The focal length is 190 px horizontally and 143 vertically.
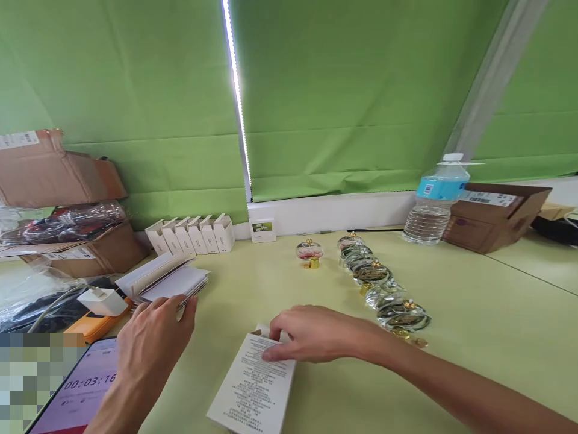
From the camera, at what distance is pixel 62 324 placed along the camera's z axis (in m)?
0.310

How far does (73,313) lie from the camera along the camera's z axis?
0.324m

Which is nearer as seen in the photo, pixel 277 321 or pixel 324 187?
pixel 277 321

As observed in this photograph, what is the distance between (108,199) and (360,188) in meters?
0.790

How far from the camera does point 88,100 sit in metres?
0.398

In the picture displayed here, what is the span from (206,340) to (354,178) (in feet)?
2.312

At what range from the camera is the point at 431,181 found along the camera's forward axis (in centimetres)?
50.2

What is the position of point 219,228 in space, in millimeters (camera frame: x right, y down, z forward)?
(-200, 42, 515)

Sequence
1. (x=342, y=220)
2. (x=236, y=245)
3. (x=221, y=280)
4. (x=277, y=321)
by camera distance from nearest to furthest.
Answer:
(x=277, y=321), (x=221, y=280), (x=236, y=245), (x=342, y=220)

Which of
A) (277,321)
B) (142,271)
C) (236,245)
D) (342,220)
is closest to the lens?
(277,321)

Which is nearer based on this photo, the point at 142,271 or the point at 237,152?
the point at 142,271

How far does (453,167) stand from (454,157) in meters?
0.031

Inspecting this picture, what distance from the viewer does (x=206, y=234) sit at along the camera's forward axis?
20.08 inches

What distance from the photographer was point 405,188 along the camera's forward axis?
2.493 ft

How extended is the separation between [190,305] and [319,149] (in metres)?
0.644

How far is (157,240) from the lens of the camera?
0.482m

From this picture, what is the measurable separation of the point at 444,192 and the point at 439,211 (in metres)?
0.086

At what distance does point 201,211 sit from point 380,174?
639mm

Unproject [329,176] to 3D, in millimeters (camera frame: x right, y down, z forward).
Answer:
(137, -192, 683)

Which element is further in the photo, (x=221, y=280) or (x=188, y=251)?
(x=188, y=251)

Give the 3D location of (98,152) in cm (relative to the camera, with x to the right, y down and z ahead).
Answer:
(-53.4, -24.0, 45.6)

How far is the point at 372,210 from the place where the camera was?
2.233 ft

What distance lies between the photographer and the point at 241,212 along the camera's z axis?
565 mm
